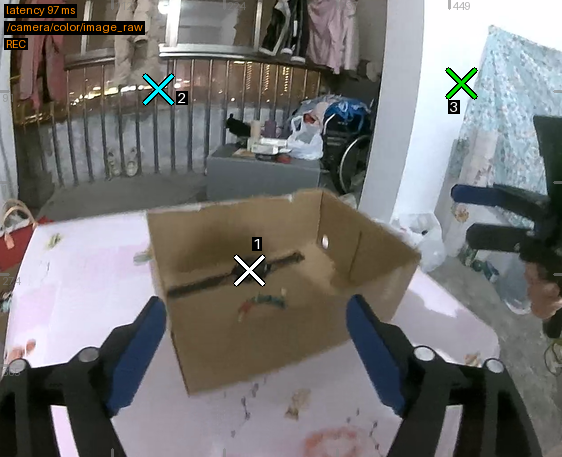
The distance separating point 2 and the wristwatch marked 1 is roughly 2.09 meters.
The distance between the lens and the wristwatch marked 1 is 0.41 meters.
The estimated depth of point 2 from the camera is 1.85 meters.
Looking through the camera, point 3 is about 1.23 meters away.
